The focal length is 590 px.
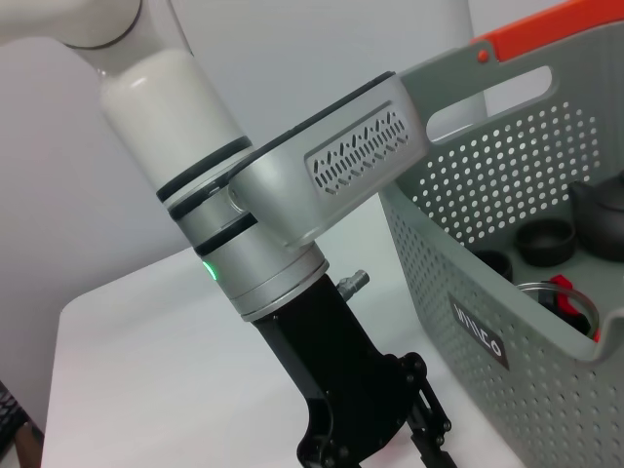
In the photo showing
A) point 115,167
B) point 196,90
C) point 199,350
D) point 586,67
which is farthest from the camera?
point 115,167

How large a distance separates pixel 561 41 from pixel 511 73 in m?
0.043

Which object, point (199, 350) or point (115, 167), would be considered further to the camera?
point (115, 167)

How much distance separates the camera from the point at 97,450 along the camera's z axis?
1.616 ft

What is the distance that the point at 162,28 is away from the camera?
2.157 ft

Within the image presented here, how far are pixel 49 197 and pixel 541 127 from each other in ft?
1.789

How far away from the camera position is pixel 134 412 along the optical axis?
51.7 centimetres

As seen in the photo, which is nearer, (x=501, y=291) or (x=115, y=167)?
(x=501, y=291)

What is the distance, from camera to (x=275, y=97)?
0.724 m

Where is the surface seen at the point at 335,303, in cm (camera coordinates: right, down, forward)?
(0.9, 3.5, 31.0)

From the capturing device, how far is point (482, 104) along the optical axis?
793 millimetres

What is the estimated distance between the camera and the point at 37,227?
28.13 inches

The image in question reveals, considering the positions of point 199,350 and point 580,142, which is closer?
point 580,142

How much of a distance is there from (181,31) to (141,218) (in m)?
0.232

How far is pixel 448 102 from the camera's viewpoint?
0.448m

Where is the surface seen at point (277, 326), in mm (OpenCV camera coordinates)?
(-21, 45, 299)

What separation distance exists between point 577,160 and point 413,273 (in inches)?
7.78

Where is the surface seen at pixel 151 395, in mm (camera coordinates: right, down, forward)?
(-148, 141, 528)

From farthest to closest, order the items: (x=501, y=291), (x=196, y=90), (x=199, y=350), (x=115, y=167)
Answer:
1. (x=115, y=167)
2. (x=199, y=350)
3. (x=196, y=90)
4. (x=501, y=291)

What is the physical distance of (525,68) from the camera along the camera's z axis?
45.4 cm

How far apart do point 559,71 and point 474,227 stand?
138 mm

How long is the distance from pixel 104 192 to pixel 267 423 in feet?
1.289

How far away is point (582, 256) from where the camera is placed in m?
0.487
